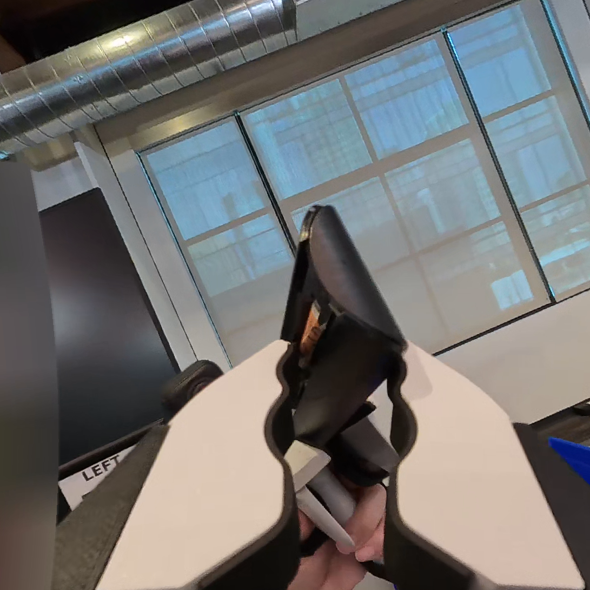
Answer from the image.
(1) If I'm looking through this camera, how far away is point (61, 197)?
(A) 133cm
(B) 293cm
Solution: B
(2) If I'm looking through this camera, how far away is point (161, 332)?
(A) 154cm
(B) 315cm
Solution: A
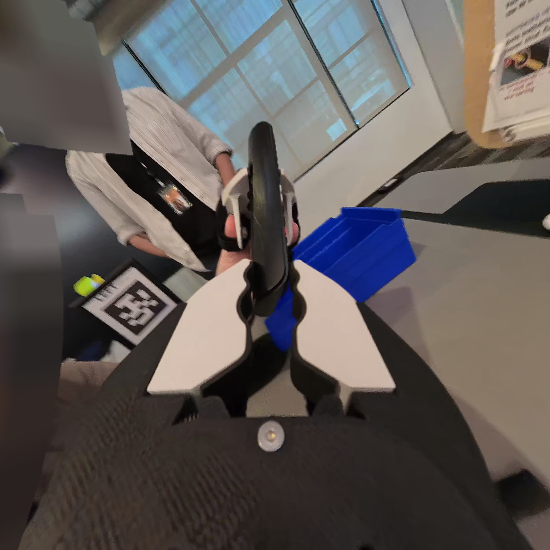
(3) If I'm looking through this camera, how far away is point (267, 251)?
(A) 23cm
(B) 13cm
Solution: B
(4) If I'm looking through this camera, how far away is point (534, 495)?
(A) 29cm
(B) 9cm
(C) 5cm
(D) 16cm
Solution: D
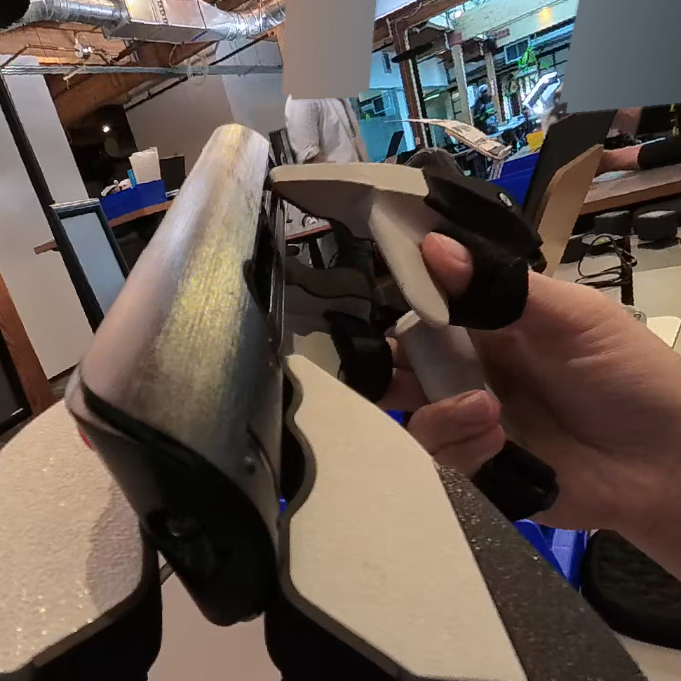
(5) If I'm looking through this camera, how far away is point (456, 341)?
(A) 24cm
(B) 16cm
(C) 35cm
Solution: A
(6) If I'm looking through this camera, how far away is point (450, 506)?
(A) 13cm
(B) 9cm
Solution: B
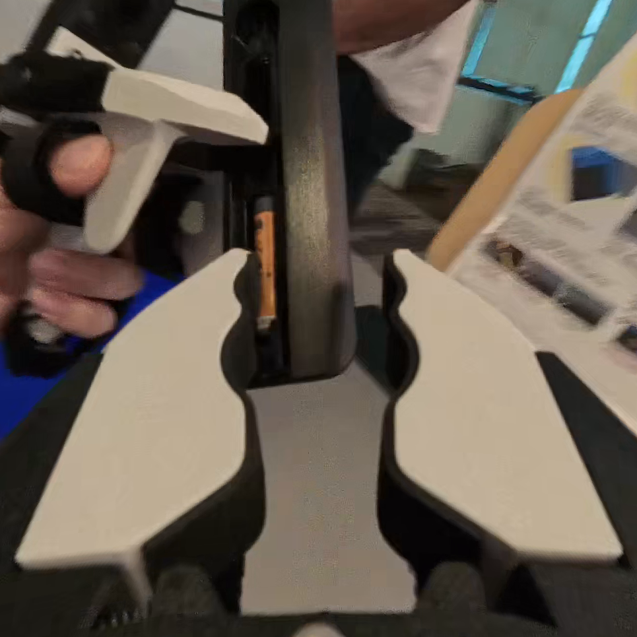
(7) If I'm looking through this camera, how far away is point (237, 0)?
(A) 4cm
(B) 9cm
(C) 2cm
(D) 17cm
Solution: D
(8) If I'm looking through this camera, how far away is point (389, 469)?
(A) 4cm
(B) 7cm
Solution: B
